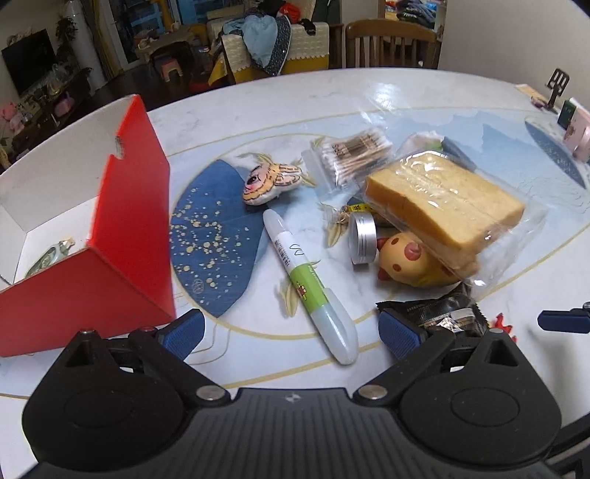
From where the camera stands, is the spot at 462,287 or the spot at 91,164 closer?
spot at 462,287
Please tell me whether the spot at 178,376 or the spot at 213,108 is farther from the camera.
spot at 213,108
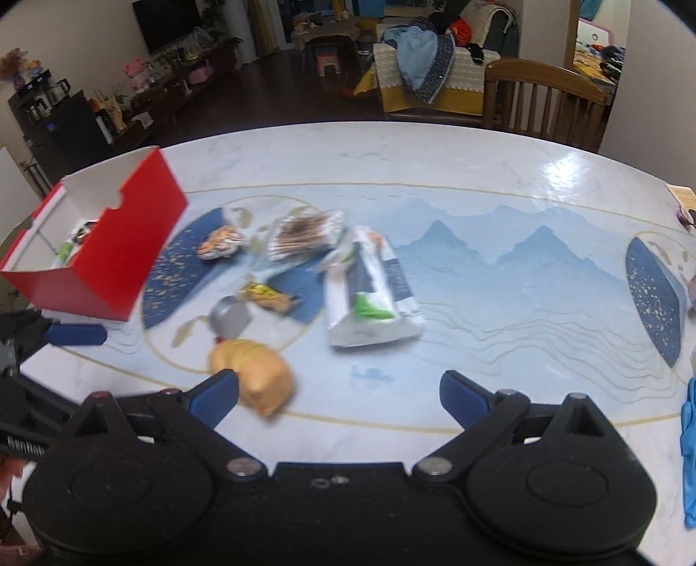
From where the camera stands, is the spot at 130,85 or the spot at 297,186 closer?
spot at 297,186
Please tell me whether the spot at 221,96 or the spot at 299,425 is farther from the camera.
spot at 221,96
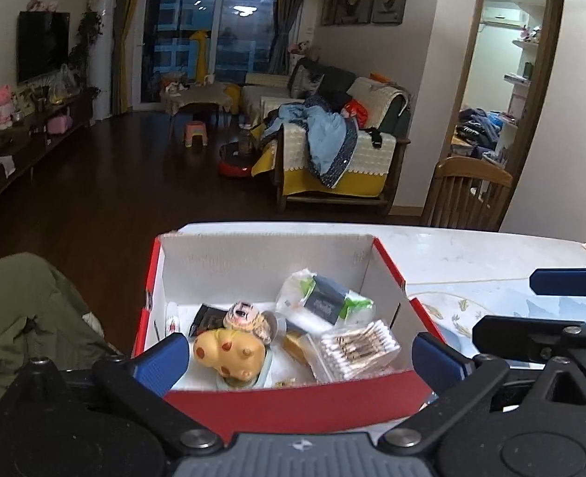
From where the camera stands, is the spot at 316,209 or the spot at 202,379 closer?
spot at 202,379
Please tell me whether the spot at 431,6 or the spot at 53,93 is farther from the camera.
spot at 53,93
